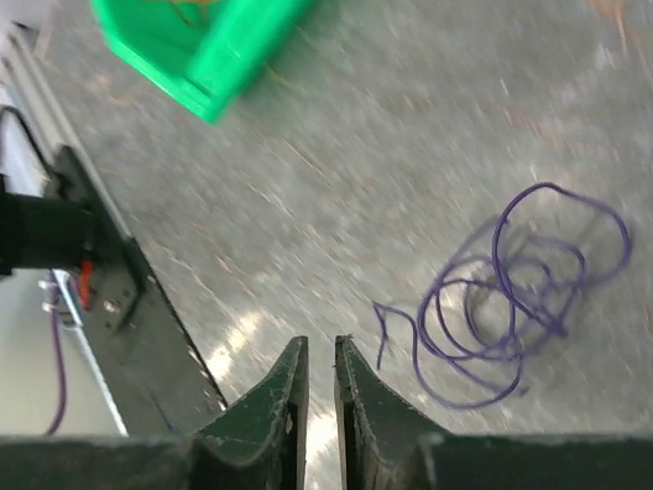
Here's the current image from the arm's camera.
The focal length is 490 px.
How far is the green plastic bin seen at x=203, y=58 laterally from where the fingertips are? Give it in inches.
For the green plastic bin seen at x=203, y=58: 2.6 inches left.
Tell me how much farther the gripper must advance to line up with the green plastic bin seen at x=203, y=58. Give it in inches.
Around 7.6 inches forward.
